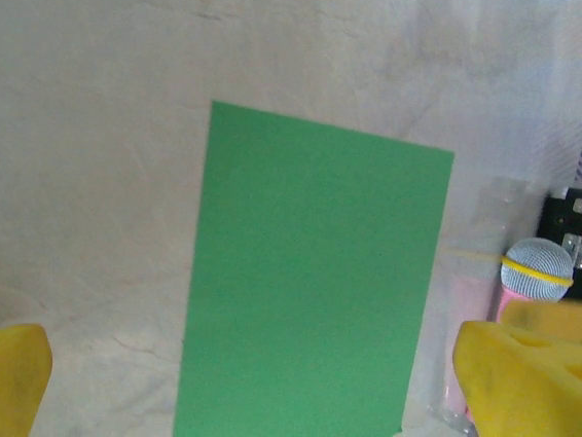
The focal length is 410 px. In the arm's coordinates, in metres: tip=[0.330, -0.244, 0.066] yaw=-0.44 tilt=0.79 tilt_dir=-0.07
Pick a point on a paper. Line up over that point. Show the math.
Paper: pixel (320, 218)
Spot straight below the gripper: (146, 283)
Error right in the image ≈ 0.084 m
Error up in the image ≈ 0.007 m
Image right, in the arm's axes = (cos(yaw), sin(yaw)) = (cos(-0.44), sin(-0.44)) = (0.905, -0.426)
Image up, in the arm's axes = (-sin(yaw), cos(yaw)) = (0.426, 0.905)
Move = error right × image right + error up × image up = 0.084 × (0.905, -0.426) + 0.007 × (0.426, 0.905) = (0.079, -0.029) m
New position = tip + move = (0.330, -0.244) + (0.079, -0.029) = (0.409, -0.273) m
Distance to move = √(0.079² + (-0.029)²) = 0.084 m
Lined up before moving (within 0.02 m)? 0.084 ≥ 0.02, so no
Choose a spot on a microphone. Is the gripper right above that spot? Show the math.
Microphone: pixel (537, 266)
Spot straight below the gripper: (146, 283)
Error right in the image ≈ 0.333 m
Error up in the image ≈ -0.076 m (measured in the arm's xy plane; from this camera angle, the point appears above the landing spot)
Image right, in the arm's axes = (cos(yaw), sin(yaw)) = (cos(-0.44), sin(-0.44)) = (0.905, -0.426)
Image up, in the arm's axes = (-sin(yaw), cos(yaw)) = (0.426, 0.905)
Move = error right × image right + error up × image up = 0.333 × (0.905, -0.426) + (-0.076) × (0.426, 0.905) = (0.269, -0.211) m
New position = tip + move = (0.330, -0.244) + (0.269, -0.211) = (0.599, -0.455) m
Distance to move = √(0.269² + (-0.211)²) = 0.342 m
Lined up (within 0.02 m)? 0.342 ≥ 0.02, so no
